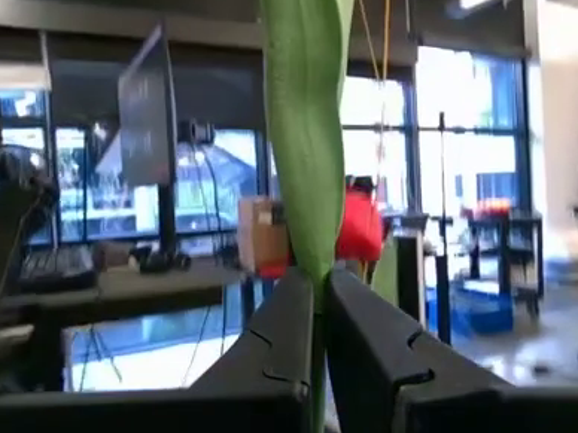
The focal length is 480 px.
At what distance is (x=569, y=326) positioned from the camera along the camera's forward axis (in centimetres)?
347.0

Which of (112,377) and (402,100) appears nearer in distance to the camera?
(112,377)

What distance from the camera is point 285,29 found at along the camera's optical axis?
10.6 centimetres

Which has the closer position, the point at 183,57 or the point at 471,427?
the point at 471,427

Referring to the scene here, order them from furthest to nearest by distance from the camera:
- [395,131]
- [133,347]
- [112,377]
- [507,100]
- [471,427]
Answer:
[507,100]
[395,131]
[133,347]
[112,377]
[471,427]

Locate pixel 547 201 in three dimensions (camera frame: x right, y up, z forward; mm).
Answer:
(2395, 140, 4494)

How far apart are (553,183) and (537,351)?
2.032 metres

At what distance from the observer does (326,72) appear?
0.349 ft

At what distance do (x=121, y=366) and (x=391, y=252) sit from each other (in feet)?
6.373

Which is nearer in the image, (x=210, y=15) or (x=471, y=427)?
(x=471, y=427)

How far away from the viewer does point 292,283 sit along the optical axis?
95 millimetres

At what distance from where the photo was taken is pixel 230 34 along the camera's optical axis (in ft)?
11.966

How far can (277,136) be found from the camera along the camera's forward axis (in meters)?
0.106

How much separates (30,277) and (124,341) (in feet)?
9.058

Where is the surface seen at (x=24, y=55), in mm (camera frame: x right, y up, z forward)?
(-1679, 1022, 3013)

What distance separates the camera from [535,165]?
4.569m

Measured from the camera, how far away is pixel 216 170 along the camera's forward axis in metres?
3.659

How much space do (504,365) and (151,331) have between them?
7.638 ft

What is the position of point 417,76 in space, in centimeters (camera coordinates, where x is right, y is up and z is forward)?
(114.3, 124.4, 428.0)

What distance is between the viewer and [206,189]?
3602 millimetres

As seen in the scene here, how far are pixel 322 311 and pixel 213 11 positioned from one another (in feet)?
12.657

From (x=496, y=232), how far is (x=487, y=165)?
3.272 ft

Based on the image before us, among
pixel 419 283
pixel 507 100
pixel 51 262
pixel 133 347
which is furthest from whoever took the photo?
pixel 507 100
